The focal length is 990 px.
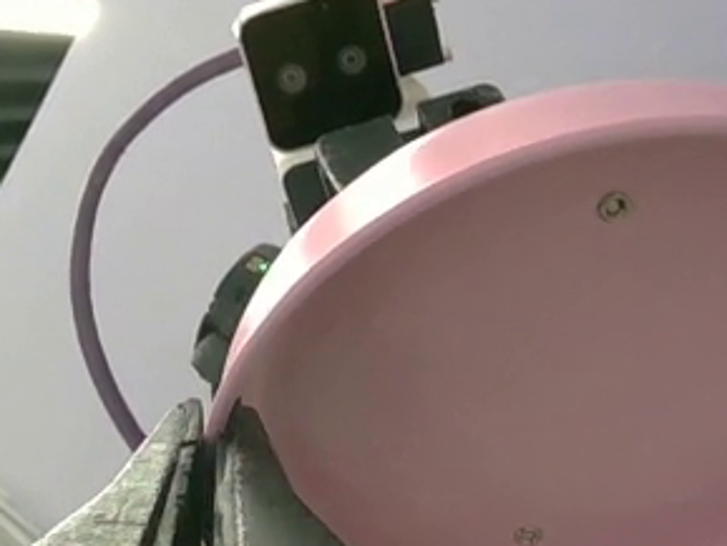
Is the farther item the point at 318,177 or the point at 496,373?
the point at 318,177

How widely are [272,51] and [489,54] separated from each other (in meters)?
0.49

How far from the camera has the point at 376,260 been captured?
0.471ft

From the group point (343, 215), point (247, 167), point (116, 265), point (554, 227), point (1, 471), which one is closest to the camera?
point (343, 215)

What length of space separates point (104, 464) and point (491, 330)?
0.83m

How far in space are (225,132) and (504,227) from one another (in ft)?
2.23

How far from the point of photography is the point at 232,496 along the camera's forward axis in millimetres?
106

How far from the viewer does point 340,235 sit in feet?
0.40

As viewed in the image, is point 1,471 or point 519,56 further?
point 1,471

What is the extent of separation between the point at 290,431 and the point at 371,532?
0.03m

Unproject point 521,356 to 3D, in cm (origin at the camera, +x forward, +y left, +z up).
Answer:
(16.4, -2.5, -1.4)

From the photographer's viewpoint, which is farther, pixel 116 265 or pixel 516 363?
pixel 116 265

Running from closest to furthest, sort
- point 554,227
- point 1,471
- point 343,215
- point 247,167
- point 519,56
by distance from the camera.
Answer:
point 343,215 → point 554,227 → point 519,56 → point 247,167 → point 1,471

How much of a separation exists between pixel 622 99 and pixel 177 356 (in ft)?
2.47

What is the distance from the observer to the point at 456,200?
0.14 meters

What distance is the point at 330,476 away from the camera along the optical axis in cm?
16.7

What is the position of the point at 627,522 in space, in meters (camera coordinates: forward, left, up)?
(0.184, -0.047, -0.045)

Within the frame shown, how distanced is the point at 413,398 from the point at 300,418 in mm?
20

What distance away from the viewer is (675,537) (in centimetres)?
18.2

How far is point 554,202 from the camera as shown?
0.14 meters

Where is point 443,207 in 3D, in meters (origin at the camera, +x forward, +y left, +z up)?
(0.139, -0.011, 0.009)

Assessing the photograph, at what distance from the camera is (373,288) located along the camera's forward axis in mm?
148

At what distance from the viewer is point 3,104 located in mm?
3915
